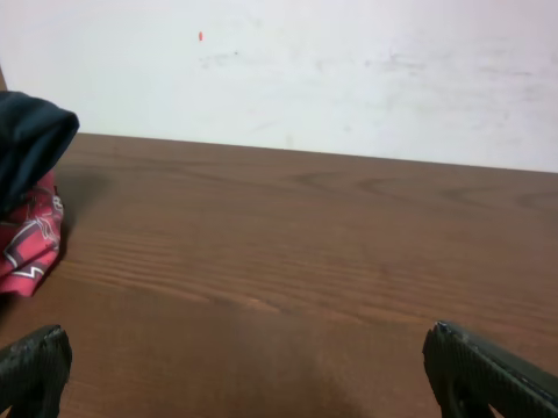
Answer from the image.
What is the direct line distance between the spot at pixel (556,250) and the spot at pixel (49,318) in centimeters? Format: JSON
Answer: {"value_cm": 50.8}
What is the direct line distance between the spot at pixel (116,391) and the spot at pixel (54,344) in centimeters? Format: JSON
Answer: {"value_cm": 19.9}
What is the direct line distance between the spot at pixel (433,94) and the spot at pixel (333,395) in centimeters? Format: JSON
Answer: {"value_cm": 45.7}
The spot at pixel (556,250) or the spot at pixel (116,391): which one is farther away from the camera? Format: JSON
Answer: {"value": "spot at pixel (556,250)"}
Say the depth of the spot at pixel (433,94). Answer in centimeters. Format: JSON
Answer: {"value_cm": 56.1}
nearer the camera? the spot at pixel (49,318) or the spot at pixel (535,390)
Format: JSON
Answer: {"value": "spot at pixel (535,390)"}
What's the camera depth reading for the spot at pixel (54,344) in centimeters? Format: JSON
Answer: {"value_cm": 8.4}
